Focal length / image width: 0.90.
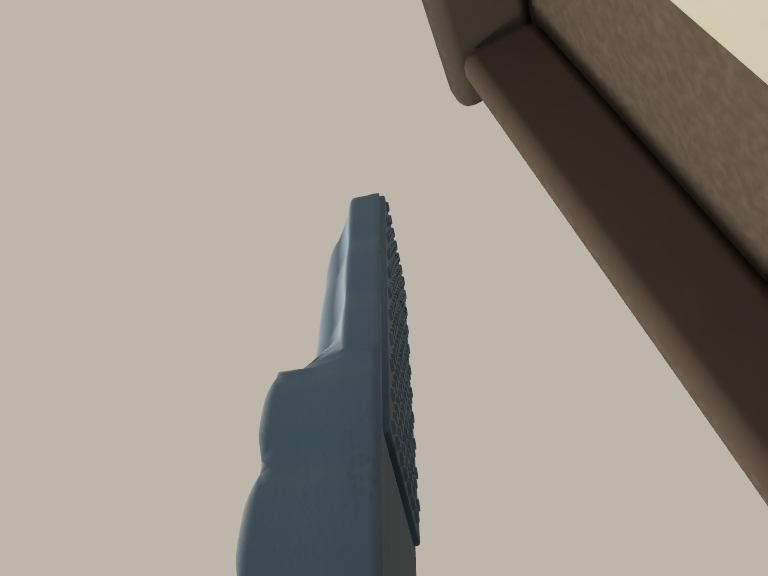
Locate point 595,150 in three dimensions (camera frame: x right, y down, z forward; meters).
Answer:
(0.803, -0.522, 2.644)

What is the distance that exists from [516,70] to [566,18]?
290 millimetres

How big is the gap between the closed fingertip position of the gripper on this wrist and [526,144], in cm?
272.1

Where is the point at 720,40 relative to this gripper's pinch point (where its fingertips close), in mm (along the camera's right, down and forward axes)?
(142, -94, 98)

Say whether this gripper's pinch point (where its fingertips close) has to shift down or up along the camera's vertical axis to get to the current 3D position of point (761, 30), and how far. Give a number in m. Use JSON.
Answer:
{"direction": "up", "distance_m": 0.087}

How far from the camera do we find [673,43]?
2.079 metres

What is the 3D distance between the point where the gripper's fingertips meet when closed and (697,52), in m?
2.082

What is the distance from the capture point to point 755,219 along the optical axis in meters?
2.110

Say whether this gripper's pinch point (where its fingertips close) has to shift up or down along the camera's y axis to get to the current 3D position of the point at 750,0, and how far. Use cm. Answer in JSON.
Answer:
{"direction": "up", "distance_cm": 9.8}

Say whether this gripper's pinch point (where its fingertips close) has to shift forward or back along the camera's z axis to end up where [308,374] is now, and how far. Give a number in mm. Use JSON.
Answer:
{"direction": "back", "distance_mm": 70}

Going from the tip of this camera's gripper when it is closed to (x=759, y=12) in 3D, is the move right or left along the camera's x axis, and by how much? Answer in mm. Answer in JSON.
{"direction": "right", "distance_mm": 139}

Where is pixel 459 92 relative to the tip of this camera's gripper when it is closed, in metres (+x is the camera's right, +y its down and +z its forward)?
(0.366, -0.944, 3.204)

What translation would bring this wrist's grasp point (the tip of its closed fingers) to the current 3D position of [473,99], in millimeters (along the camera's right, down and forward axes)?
(437, -917, 3228)

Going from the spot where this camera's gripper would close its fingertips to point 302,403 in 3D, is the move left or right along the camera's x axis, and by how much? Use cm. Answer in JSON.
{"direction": "left", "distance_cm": 1.9}

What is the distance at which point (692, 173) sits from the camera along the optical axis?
238.1cm

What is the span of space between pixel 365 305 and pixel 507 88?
2.986 metres

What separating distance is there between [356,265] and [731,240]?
2476 millimetres

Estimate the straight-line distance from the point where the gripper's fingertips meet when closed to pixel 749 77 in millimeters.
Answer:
1910

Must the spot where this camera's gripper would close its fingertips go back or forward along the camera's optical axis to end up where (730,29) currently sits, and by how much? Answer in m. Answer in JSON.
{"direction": "forward", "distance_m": 0.085}

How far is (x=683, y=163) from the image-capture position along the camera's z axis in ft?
7.915
